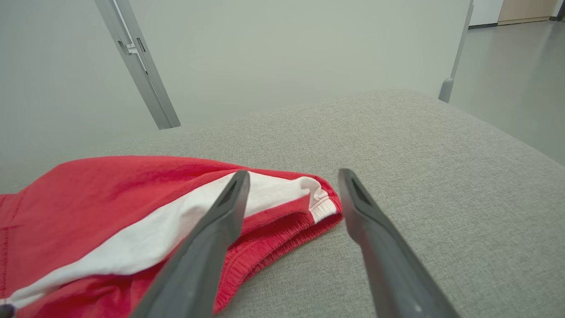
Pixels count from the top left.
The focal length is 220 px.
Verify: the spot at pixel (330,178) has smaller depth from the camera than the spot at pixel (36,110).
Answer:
Yes
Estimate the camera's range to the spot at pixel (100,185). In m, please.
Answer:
Estimated at 0.204 m.
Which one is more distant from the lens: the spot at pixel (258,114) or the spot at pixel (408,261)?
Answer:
The spot at pixel (258,114) lies farther out.
